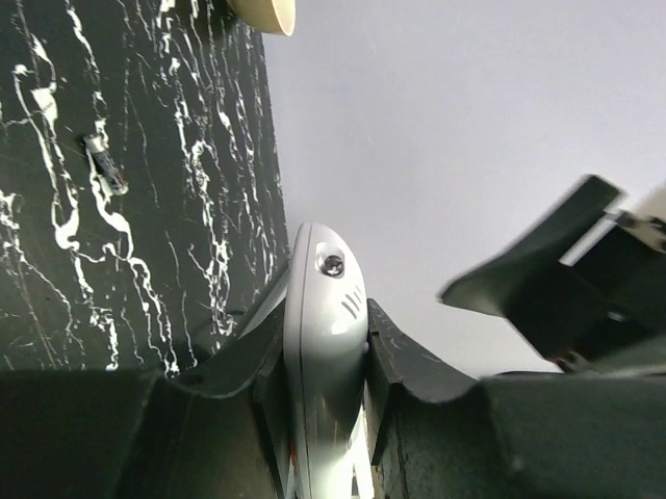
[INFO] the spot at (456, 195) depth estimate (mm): 697
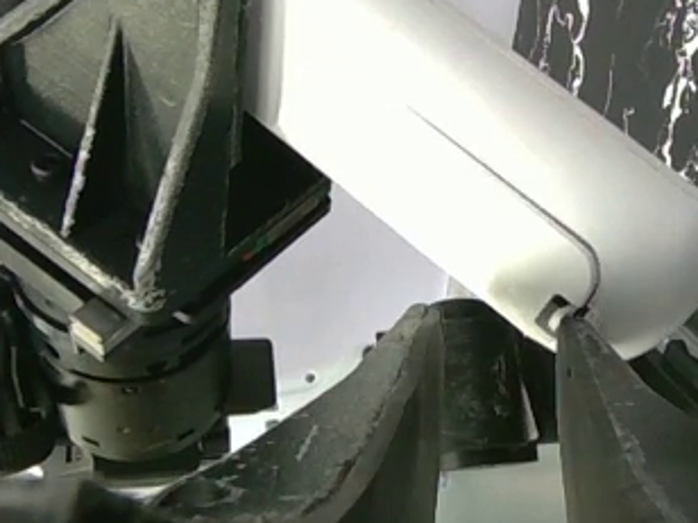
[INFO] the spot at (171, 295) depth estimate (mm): 184
